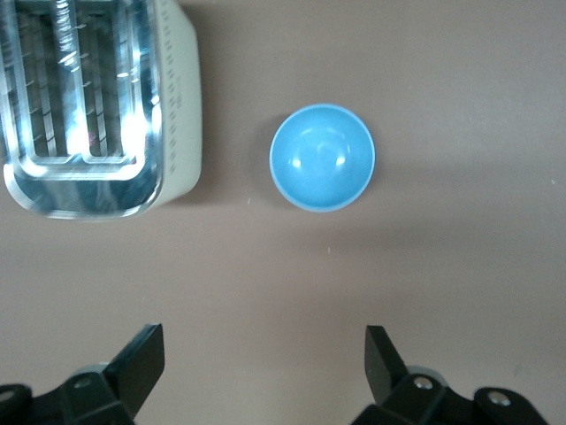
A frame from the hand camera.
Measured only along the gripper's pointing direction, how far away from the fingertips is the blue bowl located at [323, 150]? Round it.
Roughly 32 centimetres.
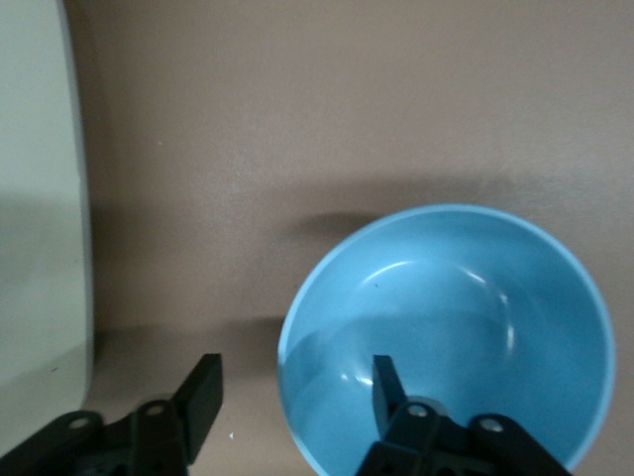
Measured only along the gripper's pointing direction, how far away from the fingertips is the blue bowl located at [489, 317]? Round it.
Roughly 3 centimetres.
